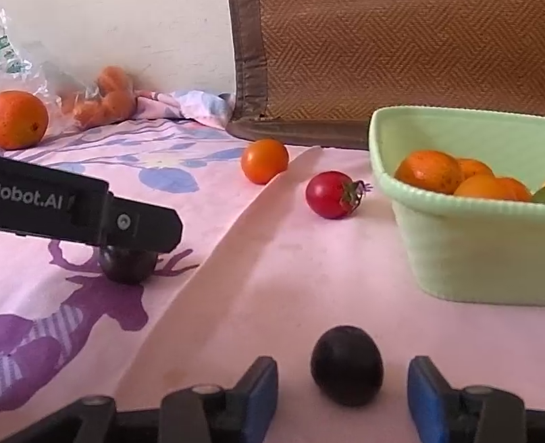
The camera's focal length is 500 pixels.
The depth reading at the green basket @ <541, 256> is 177 millimeters.
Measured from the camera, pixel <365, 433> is 147 millimeters away.
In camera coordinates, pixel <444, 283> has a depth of 201 millimeters.
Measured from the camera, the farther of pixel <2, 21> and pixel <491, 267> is pixel <2, 21>.
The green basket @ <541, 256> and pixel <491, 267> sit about 21 millimeters from each other.
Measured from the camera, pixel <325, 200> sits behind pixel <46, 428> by 200 millimeters.
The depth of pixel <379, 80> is 483 millimeters.
